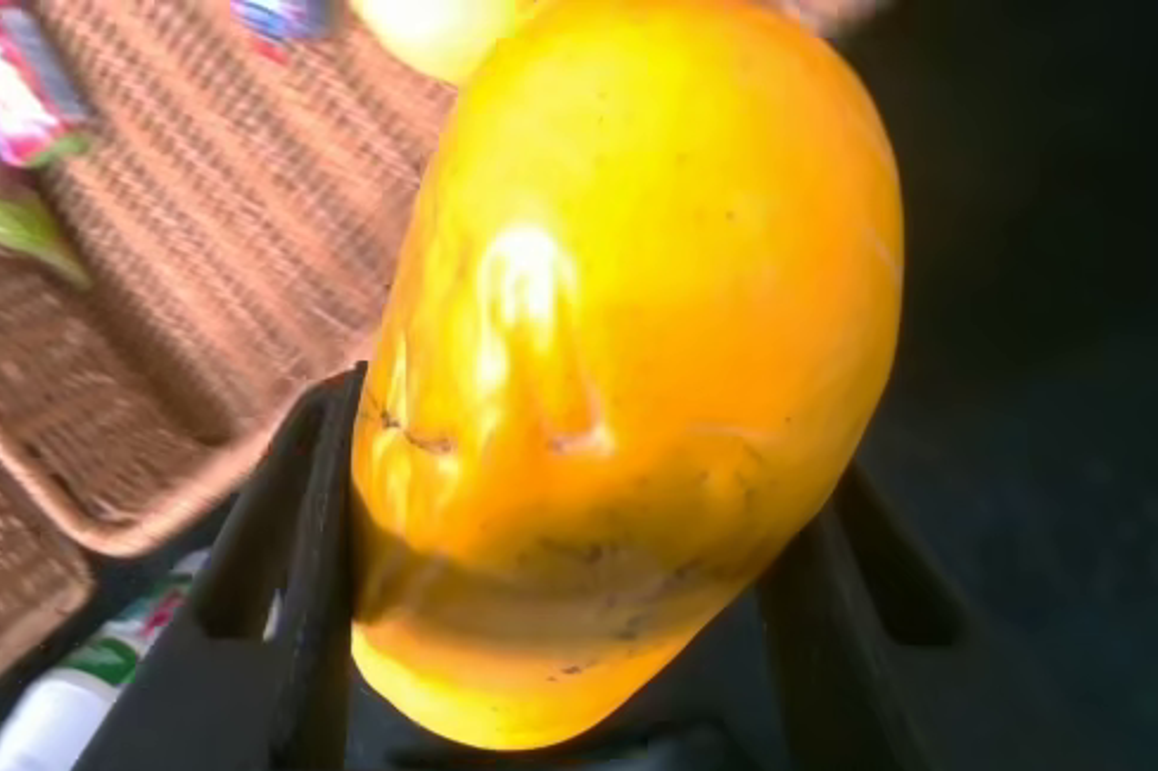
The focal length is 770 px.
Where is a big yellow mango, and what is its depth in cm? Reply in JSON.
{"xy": [630, 366], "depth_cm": 7.8}
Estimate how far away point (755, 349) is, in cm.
7.8
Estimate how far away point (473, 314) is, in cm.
8.1
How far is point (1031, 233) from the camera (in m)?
0.193
